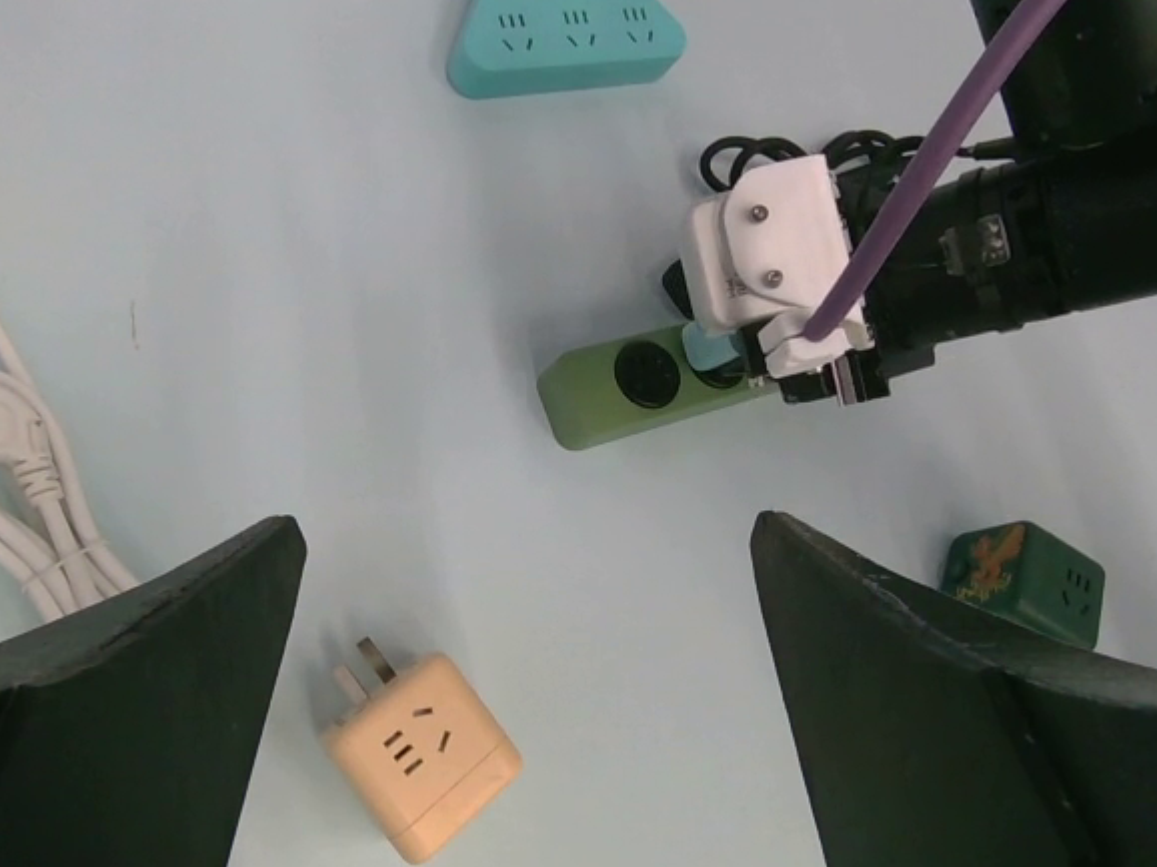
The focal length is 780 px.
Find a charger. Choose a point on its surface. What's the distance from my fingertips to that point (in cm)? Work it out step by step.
Where the fingertips would meet: at (523, 533), depth ≈ 14.9 cm
Charger: at (427, 755), depth ≈ 29.7 cm
Forward = object depth − fingertip depth = 29.7 − 14.9 = 14.8 cm
Right of the fingertips ≈ -3.9 cm
Down from the fingertips ≈ 10.3 cm
Straight-line distance = √(forward² + right² + down²) = √(14.8² + (-3.9)² + 10.3²) = 18.4 cm
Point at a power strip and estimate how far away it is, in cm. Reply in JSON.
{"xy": [559, 23], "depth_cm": 45.5}
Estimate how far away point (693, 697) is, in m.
0.395
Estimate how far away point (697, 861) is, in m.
0.372
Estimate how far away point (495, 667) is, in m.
0.368
